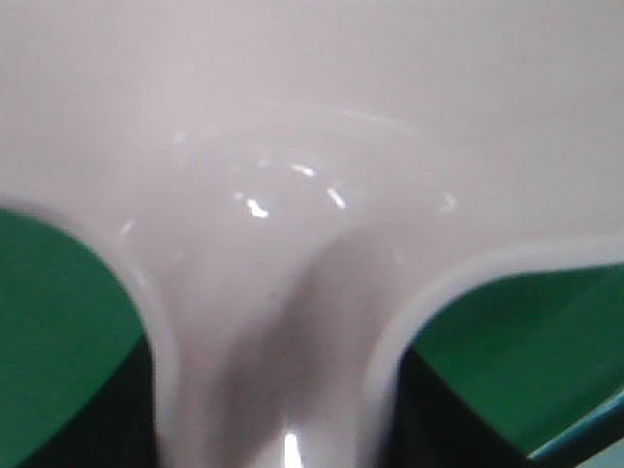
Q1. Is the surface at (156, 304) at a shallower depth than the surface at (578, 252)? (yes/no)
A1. yes

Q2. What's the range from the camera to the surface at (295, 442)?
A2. It's 10.3 centimetres away.

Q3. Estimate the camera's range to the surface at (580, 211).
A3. 12.2 centimetres.

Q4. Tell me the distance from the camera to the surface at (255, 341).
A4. Depth: 10.7 centimetres.

